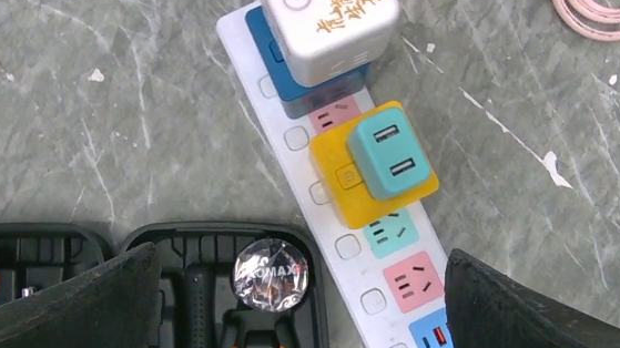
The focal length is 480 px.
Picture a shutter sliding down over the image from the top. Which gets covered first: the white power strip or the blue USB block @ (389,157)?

the blue USB block

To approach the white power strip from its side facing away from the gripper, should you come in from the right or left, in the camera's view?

right

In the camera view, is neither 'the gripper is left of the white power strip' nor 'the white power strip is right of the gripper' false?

yes

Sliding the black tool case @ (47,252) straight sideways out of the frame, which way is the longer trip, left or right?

right

